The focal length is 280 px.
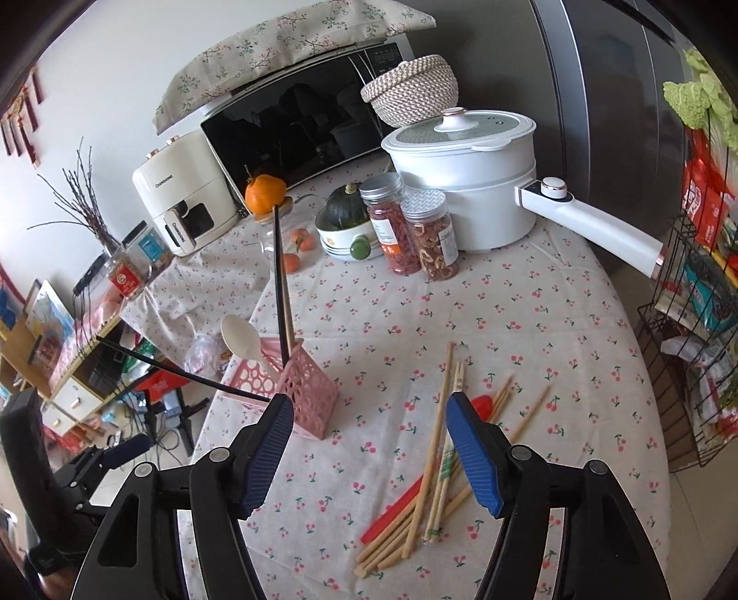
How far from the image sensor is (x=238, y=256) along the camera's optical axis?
0.653 metres

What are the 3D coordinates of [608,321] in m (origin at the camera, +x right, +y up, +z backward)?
(0.285, 0.004, -0.256)

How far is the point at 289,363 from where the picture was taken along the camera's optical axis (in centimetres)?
25.3

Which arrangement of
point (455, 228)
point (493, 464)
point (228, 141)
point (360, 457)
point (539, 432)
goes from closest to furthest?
point (493, 464) → point (539, 432) → point (360, 457) → point (455, 228) → point (228, 141)

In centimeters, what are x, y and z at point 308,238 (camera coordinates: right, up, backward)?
(-12.9, 17.7, -55.3)

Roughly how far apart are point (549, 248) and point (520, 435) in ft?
0.937

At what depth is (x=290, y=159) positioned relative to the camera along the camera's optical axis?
1.692 feet

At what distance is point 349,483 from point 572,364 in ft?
0.872

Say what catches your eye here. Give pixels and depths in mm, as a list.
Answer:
- chopsticks (434,450): 243 mm
- black chopstick (279,277): 225 mm

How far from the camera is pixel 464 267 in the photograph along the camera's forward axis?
15.57 inches

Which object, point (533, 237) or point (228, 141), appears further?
point (228, 141)

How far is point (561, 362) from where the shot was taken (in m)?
0.257

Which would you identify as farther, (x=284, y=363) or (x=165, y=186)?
(x=165, y=186)

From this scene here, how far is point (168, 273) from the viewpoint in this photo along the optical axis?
0.612 metres

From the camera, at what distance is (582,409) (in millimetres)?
216

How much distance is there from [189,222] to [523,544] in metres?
0.765

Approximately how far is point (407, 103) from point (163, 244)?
0.701 metres

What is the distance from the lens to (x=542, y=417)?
23.1 centimetres
